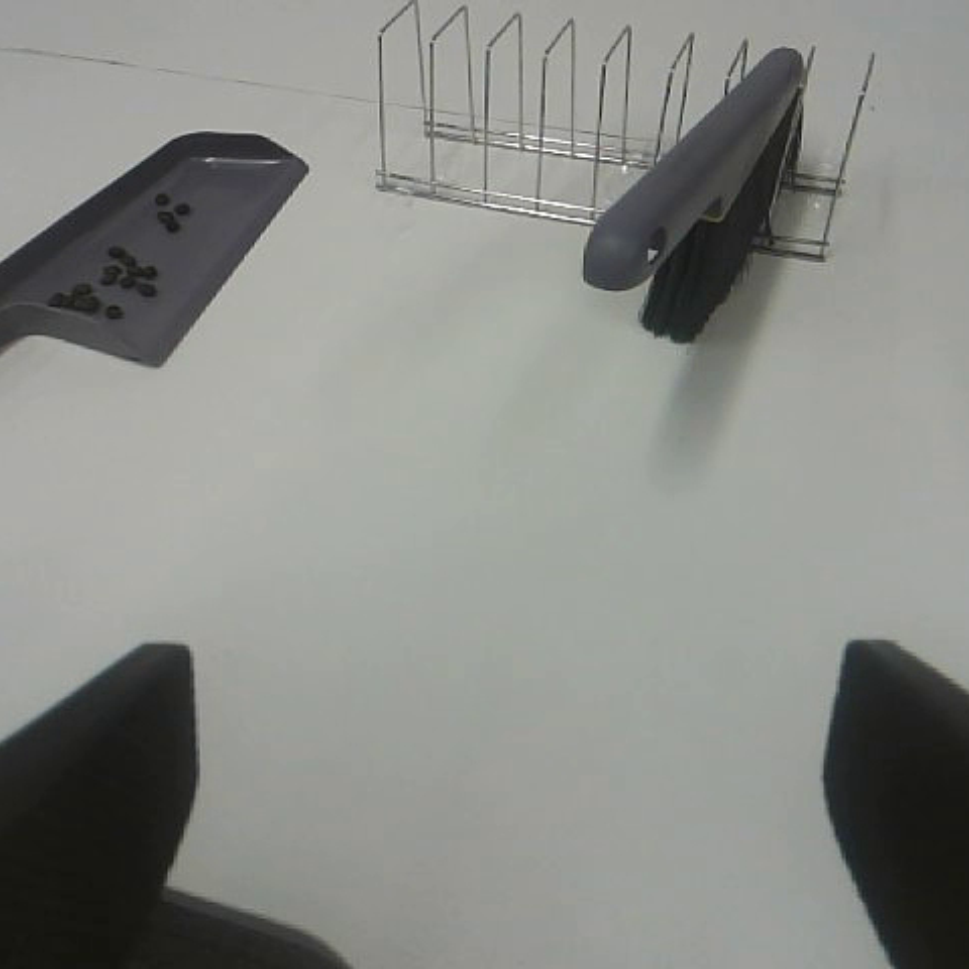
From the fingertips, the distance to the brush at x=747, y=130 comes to 0.43 metres.
